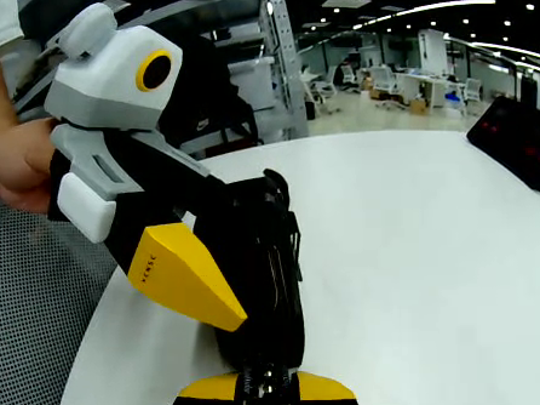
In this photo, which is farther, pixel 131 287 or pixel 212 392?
pixel 131 287

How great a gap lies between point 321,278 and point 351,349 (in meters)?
0.062

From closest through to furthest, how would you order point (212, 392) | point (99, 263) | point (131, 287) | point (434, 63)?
point (212, 392)
point (131, 287)
point (99, 263)
point (434, 63)

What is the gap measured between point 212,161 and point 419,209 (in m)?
0.349

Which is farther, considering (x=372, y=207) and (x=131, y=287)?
(x=372, y=207)

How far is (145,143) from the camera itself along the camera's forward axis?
0.501 feet

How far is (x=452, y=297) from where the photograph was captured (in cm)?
13.7

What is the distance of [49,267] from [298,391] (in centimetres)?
25.0

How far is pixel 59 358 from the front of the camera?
13.9 centimetres

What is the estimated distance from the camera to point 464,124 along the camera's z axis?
2935 mm

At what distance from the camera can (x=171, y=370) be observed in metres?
0.126

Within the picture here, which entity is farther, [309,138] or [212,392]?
[309,138]

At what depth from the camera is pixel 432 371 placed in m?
0.098

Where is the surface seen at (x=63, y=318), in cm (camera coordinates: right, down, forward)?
(-19.7, 9.9, 16.5)

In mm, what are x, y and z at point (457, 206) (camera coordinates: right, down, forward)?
(205, -4, 228)

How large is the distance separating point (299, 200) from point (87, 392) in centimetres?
26.9

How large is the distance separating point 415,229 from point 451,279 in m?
0.064

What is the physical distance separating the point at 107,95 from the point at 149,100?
36 mm

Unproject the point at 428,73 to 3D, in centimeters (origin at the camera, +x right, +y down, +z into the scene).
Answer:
(301.9, -266.5, 385.9)

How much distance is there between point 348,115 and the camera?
3.438 meters

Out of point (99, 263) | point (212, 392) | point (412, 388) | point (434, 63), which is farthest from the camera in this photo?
point (434, 63)

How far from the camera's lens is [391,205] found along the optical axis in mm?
246

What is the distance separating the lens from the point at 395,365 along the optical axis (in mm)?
109
